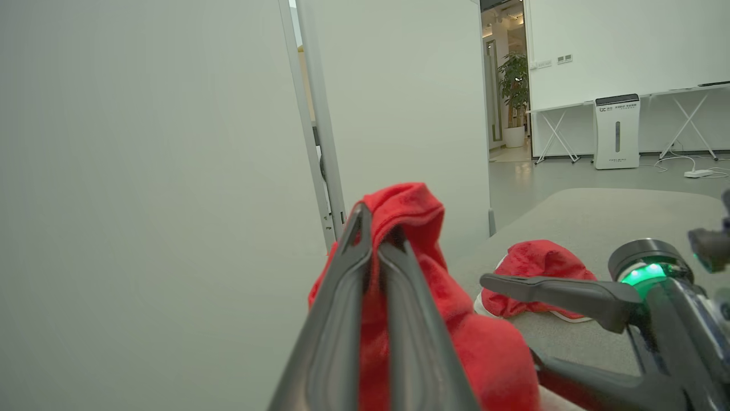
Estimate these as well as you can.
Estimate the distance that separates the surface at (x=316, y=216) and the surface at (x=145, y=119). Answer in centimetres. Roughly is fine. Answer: 41 cm
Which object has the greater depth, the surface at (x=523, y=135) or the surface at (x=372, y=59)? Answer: the surface at (x=523, y=135)
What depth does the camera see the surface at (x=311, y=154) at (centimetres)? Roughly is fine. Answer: 71 cm
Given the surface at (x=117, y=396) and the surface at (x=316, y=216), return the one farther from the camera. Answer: the surface at (x=316, y=216)
